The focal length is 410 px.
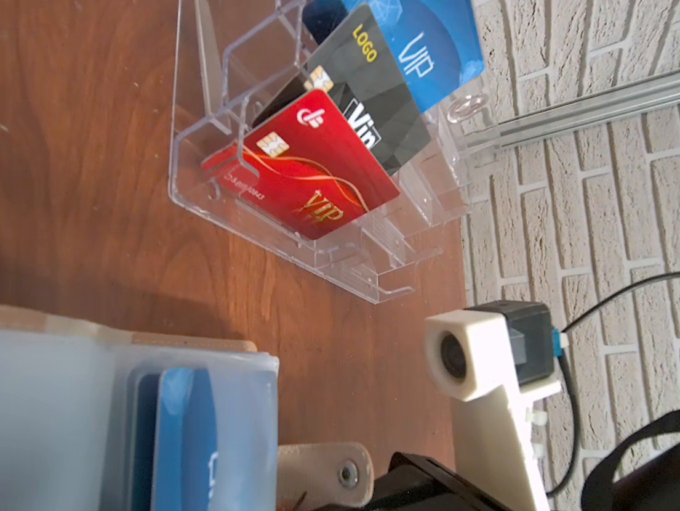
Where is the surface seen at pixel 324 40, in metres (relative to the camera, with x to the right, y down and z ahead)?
(-0.005, -0.067, 0.150)

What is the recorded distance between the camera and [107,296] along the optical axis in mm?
120

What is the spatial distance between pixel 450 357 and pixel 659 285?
65.3 centimetres

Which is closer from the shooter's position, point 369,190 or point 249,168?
point 249,168

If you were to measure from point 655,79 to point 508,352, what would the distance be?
0.702 m

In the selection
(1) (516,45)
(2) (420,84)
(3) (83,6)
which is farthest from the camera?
(1) (516,45)

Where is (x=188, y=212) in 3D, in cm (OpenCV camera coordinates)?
(-5.6, -1.4, 15.5)

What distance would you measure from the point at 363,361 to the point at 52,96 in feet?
0.728

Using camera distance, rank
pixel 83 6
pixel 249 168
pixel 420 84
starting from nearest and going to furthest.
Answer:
1. pixel 83 6
2. pixel 249 168
3. pixel 420 84

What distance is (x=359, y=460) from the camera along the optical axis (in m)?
0.158

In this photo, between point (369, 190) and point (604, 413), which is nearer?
point (369, 190)

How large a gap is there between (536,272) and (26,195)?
29.36 inches

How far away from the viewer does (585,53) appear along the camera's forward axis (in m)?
0.610

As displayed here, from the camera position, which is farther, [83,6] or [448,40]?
[448,40]

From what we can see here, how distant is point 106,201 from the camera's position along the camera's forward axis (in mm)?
125

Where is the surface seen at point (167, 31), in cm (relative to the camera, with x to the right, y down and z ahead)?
(-6.3, -7.5, 16.0)

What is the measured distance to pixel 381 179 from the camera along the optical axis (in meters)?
0.198

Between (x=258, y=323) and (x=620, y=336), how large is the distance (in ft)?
2.202

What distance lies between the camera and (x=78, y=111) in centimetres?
12.2

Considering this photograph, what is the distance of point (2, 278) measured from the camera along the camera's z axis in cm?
9.7

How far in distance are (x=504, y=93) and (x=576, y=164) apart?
0.182 m

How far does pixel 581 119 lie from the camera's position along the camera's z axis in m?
0.714

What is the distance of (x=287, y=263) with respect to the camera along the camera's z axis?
0.695 feet
